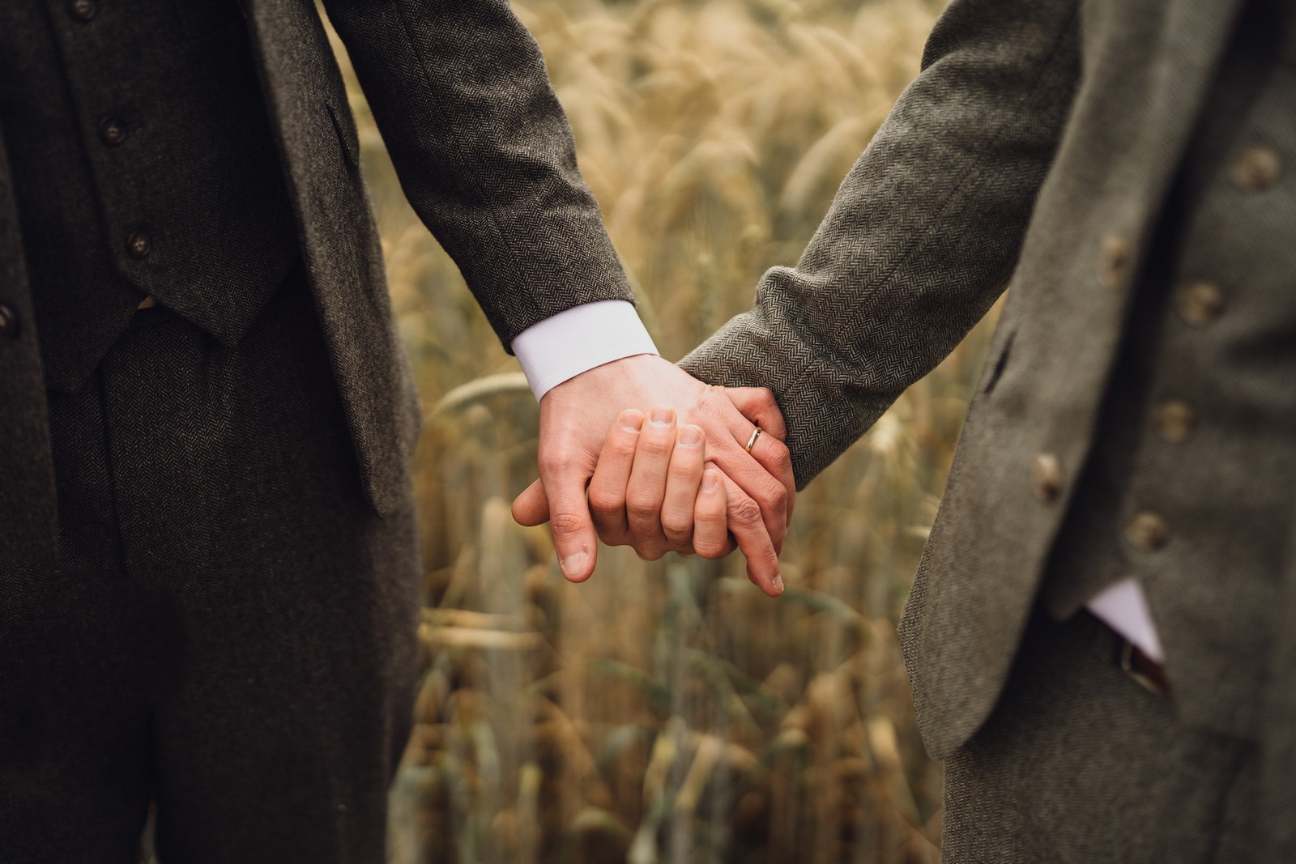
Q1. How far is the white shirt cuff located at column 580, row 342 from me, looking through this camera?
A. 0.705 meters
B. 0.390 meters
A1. A

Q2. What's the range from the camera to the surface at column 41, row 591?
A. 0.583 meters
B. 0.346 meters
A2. A

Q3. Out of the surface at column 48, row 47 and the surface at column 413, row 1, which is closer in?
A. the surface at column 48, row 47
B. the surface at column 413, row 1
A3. A

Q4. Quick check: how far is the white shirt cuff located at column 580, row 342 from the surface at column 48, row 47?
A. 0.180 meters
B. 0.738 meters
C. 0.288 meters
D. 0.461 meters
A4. C

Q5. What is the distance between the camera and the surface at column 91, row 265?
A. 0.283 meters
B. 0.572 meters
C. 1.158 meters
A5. B

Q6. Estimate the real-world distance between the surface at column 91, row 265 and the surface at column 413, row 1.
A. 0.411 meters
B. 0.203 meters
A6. B

